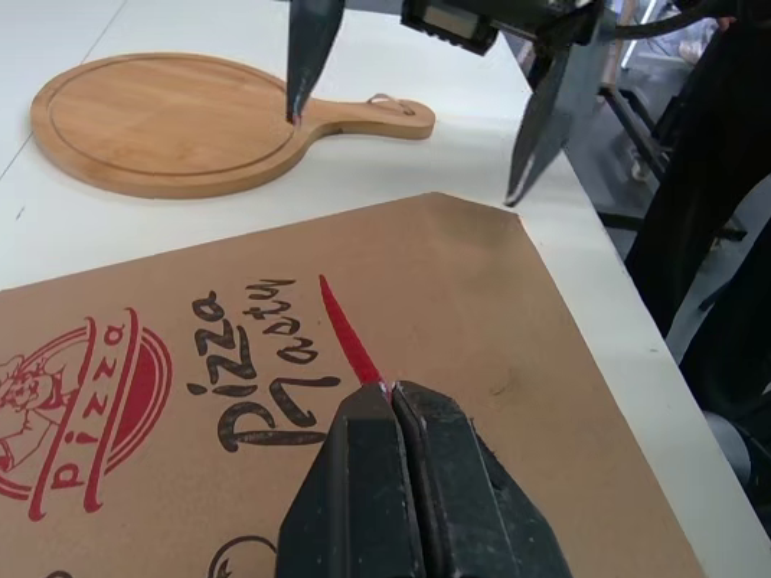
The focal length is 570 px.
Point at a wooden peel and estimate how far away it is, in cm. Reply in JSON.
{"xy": [167, 130], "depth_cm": 38.7}
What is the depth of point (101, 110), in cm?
39.2
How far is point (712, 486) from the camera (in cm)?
26.2
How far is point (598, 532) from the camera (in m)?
0.12
